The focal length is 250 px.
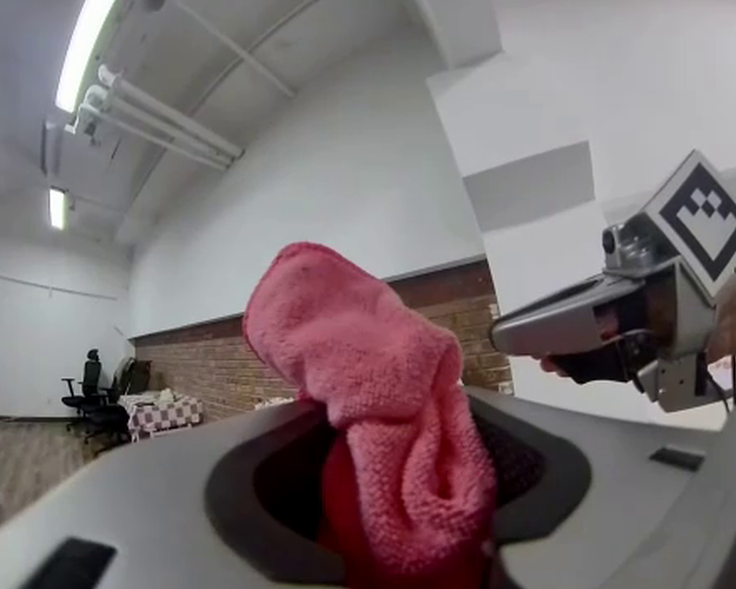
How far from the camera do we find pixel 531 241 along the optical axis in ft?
2.253

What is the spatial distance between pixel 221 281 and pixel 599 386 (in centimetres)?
203.8

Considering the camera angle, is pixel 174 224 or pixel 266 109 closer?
pixel 266 109

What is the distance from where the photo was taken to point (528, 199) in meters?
0.660

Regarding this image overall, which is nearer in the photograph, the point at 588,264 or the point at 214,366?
the point at 588,264

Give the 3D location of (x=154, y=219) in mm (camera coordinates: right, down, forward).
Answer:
(-2888, -948, 2737)

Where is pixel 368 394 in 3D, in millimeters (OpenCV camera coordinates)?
(0, 31, 76)

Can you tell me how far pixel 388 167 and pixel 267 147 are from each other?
1069mm

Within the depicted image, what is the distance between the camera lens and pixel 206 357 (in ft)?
6.206

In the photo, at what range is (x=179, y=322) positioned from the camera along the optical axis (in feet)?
6.394

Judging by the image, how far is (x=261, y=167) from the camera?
5.149 feet

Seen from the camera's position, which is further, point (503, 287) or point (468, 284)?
point (468, 284)

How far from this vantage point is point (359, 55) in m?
1.249

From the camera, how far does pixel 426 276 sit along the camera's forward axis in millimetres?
1058

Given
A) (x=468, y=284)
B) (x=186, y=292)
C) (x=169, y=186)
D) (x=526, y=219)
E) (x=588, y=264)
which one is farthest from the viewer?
(x=169, y=186)

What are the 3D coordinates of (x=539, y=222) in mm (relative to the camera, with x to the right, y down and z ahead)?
(541, -220, 674)

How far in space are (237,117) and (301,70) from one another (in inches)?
26.73

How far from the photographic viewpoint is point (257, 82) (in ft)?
4.522

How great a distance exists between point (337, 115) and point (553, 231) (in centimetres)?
129.3

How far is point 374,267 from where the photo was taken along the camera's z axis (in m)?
1.040

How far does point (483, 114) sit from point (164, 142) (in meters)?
2.042

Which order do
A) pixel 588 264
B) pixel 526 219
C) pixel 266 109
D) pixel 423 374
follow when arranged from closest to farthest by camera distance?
pixel 423 374
pixel 588 264
pixel 526 219
pixel 266 109

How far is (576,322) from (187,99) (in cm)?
266.3
